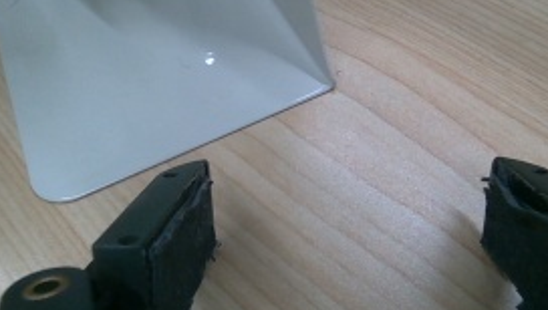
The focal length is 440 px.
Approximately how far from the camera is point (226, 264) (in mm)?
105

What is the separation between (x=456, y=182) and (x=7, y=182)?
11.7 cm

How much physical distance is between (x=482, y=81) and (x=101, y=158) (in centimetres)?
11.1

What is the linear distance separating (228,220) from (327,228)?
25 millimetres

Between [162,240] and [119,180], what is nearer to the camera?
[162,240]

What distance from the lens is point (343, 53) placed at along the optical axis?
0.442 feet

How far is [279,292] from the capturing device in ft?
0.33

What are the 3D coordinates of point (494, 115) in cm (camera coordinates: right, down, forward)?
(6.3, -1.1, 11.9)

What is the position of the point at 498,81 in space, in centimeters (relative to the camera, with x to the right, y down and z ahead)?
(6.7, -2.2, 12.5)

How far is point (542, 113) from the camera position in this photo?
11.9 centimetres

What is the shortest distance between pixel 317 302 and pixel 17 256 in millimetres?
73

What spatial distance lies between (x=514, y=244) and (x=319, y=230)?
45mm

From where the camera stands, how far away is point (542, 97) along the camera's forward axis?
0.12m

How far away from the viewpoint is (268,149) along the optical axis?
0.392 feet

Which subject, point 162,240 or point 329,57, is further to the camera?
point 329,57

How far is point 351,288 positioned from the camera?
0.326ft

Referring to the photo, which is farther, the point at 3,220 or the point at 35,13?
the point at 35,13

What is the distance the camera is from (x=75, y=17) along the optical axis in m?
0.15

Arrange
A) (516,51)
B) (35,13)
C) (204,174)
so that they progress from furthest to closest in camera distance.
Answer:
(35,13) → (516,51) → (204,174)

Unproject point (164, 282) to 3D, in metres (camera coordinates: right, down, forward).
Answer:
(-0.016, 0.019, 0.066)

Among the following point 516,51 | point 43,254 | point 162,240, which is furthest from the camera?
point 516,51

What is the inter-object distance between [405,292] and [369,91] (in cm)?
5.8

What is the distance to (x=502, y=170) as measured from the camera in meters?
0.08
